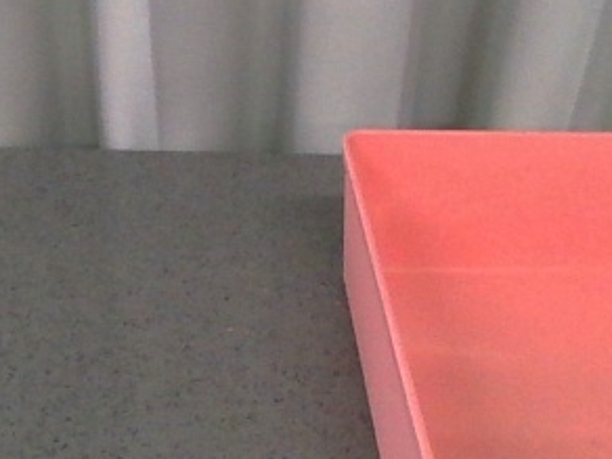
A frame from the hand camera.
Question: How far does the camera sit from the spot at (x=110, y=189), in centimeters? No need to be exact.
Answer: 65

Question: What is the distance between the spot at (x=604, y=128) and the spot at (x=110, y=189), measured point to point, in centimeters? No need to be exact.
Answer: 42

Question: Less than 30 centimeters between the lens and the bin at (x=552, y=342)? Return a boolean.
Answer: False

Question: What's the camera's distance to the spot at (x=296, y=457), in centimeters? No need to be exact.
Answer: 45

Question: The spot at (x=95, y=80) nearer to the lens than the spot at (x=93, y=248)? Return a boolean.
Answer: False

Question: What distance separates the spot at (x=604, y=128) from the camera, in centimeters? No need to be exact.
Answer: 74

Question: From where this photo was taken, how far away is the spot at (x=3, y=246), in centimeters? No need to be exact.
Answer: 58

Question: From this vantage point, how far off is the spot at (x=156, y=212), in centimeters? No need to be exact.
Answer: 63

